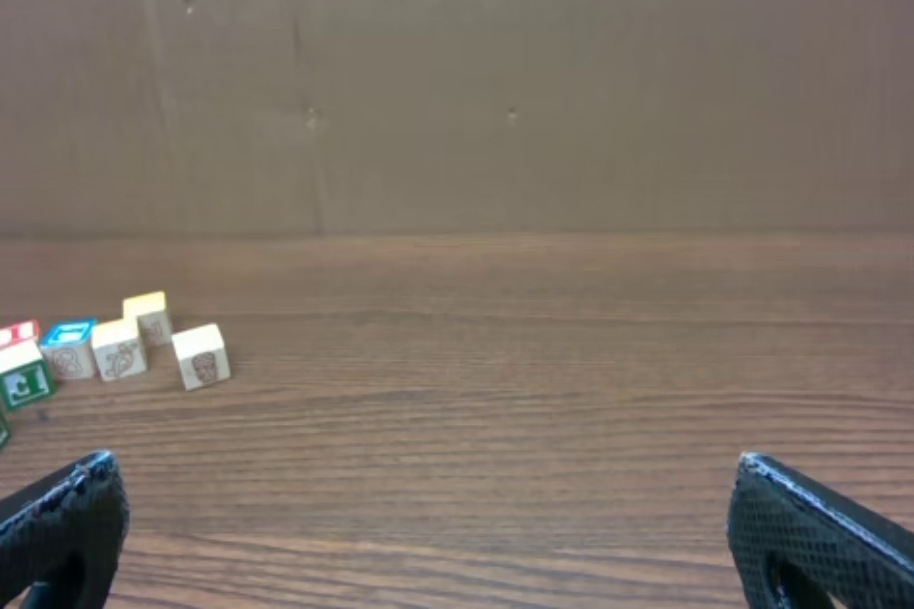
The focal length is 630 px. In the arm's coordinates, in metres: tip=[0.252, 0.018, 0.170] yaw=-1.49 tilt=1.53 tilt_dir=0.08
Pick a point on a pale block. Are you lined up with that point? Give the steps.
Pale block: at (116, 335)
Spot straight below the gripper: below the image
Offset right in the image ≈ -0.224 m
Offset up in the image ≈ 0.296 m
Image right, in the arm's axes = (cos(yaw), sin(yaw)) = (cos(-1.49), sin(-1.49)) = (0.081, -0.997)
Image up, in the arm's axes = (-sin(yaw), cos(yaw)) = (0.997, 0.081)
Move = offset right * image right + offset up * image up = -0.224 * (0.081, -0.997) + 0.296 * (0.997, 0.081) = (0.277, 0.247) m
Target = tip + move = (0.252, 0.018) + (0.277, 0.247) = (0.529, 0.265) m
Distance to move = sqrt(0.277^2 + 0.247^2) = 0.371 m
Lined up (within 0.02 m)? 0.371 >= 0.02, so no
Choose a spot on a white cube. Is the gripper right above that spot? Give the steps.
White cube: at (199, 341)
Spot straight below the gripper: below the image
Offset right in the image ≈ -0.161 m
Offset up in the image ≈ 0.284 m
Image right, in the arm's axes = (cos(yaw), sin(yaw)) = (cos(-1.49), sin(-1.49)) = (0.081, -0.997)
Image up, in the arm's axes = (-sin(yaw), cos(yaw)) = (0.997, 0.081)
Move = offset right * image right + offset up * image up = -0.161 * (0.081, -0.997) + 0.284 * (0.997, 0.081) = (0.270, 0.184) m
Target = tip + move = (0.252, 0.018) + (0.270, 0.184) = (0.522, 0.202) m
Distance to move = sqrt(0.270^2 + 0.184^2) = 0.327 m
Lined up (within 0.02 m)? 0.327 >= 0.02, so no
